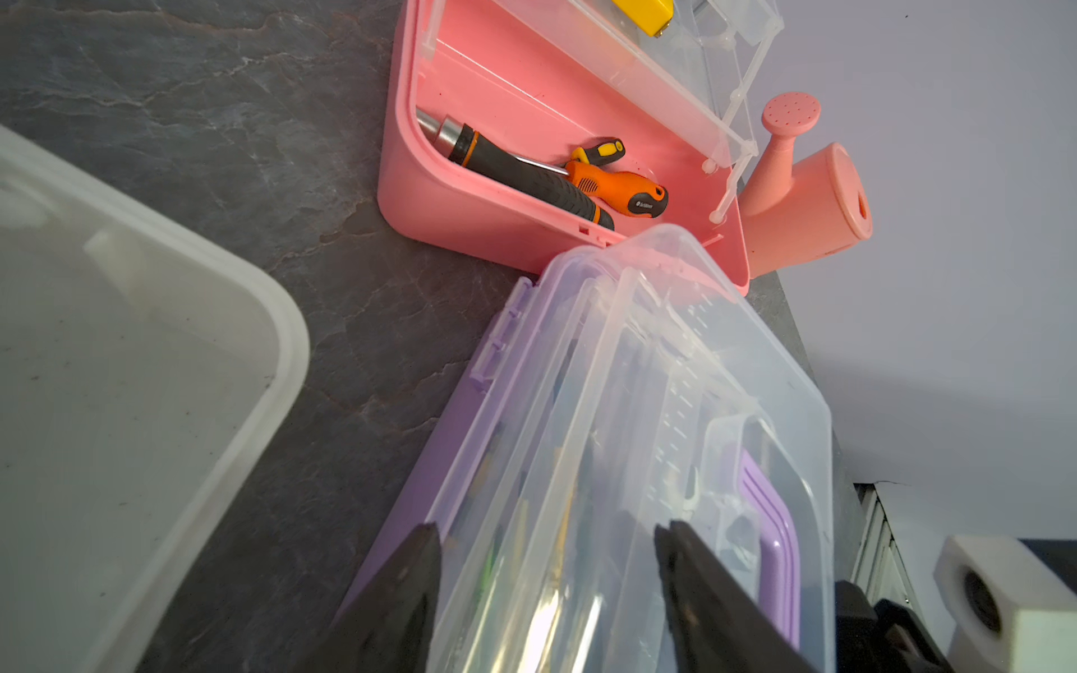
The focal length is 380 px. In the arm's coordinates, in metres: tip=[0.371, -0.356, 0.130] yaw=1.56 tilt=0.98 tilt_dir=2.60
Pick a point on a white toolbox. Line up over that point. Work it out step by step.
White toolbox: at (147, 379)
Where the gripper would land: (406, 512)
Gap right in the image: about -0.098 m
Gap up in the image: about 0.046 m
Image right, in the arm's axes = (cos(yaw), sin(yaw)) = (cos(1.56), sin(1.56)) = (0.011, 1.000)
Image up, in the arm's axes = (-sin(yaw), cos(yaw)) = (-1.000, 0.011)
Move = gap right * image right + gap up * image up = -0.098 * (0.011, 1.000) + 0.046 * (-1.000, 0.011) = (-0.047, -0.097) m
New position = tip + move = (0.371, -0.356) + (-0.047, -0.097) = (0.324, -0.453) m
Distance to move = sqrt((-0.047)^2 + (-0.097)^2) = 0.108 m
Lined up before moving (within 0.02 m)? 0.108 >= 0.02, so no
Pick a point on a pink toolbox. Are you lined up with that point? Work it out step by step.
Pink toolbox: at (466, 222)
Where the gripper would land: (406, 512)
Gap right in the image: about 0.002 m
Gap up in the image: about 0.124 m
Image right, in the arm's axes = (cos(yaw), sin(yaw)) = (cos(1.56), sin(1.56)) = (0.011, 1.000)
Image up, in the arm's axes = (-sin(yaw), cos(yaw)) = (-1.000, 0.011)
Move = gap right * image right + gap up * image up = 0.002 * (0.011, 1.000) + 0.124 * (-1.000, 0.011) = (-0.124, 0.003) m
New position = tip + move = (0.371, -0.356) + (-0.124, 0.003) = (0.247, -0.353) m
Distance to move = sqrt((-0.124)^2 + 0.003^2) = 0.124 m
Lined up (within 0.02 m)? 0.124 >= 0.02, so no
